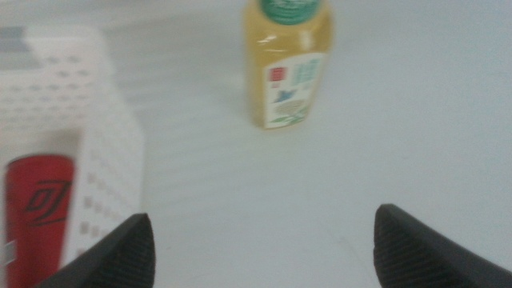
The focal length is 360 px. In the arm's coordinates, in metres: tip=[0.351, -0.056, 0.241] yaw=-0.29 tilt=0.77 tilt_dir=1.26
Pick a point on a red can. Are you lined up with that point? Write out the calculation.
Red can: at (36, 209)
Spot straight below the gripper: (260, 276)
Error right in the image ≈ -0.169 m
Error up in the image ≈ 0.048 m
Image right, in the arm's axes = (cos(yaw), sin(yaw)) = (cos(-0.29), sin(-0.29)) = (0.958, -0.286)
Image up, in the arm's axes = (-sin(yaw), cos(yaw)) = (0.286, 0.958)
Move = error right × image right + error up × image up = -0.169 × (0.958, -0.286) + 0.048 × (0.286, 0.958) = (-0.148, 0.094) m
Goal = tip + move = (0.351, -0.056) + (-0.148, 0.094) = (0.203, 0.038) m
Distance to move = √((-0.148)² + 0.094²) = 0.175 m
Lined up (within 0.02 m)? 0.175 ≥ 0.02, so no
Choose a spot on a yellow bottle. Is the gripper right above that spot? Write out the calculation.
Yellow bottle: at (292, 65)
Spot straight below the gripper: (260, 276)
Error right in the image ≈ 0.023 m
Error up in the image ≈ 0.126 m
Image right, in the arm's axes = (cos(yaw), sin(yaw)) = (cos(-0.29), sin(-0.29)) = (0.958, -0.286)
Image up, in the arm's axes = (-sin(yaw), cos(yaw)) = (0.286, 0.958)
Move = error right × image right + error up × image up = 0.023 × (0.958, -0.286) + 0.126 × (0.286, 0.958) = (0.058, 0.114) m
Goal = tip + move = (0.351, -0.056) + (0.058, 0.114) = (0.409, 0.058) m
Distance to move = √(0.058² + 0.114²) = 0.128 m
Lined up (within 0.02 m)? 0.128 ≥ 0.02, so no
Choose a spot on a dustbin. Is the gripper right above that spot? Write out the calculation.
Dustbin: at (105, 137)
Spot straight below the gripper: (260, 276)
Error right in the image ≈ -0.106 m
Error up in the image ≈ 0.087 m
Image right, in the arm's axes = (cos(yaw), sin(yaw)) = (cos(-0.29), sin(-0.29)) = (0.958, -0.286)
Image up, in the arm's axes = (-sin(yaw), cos(yaw)) = (0.286, 0.958)
Move = error right × image right + error up × image up = -0.106 × (0.958, -0.286) + 0.087 × (0.286, 0.958) = (-0.077, 0.114) m
Goal = tip + move = (0.351, -0.056) + (-0.077, 0.114) = (0.274, 0.058) m
Distance to move = √((-0.077)² + 0.114²) = 0.138 m
Lined up (within 0.02 m)? 0.138 ≥ 0.02, so no
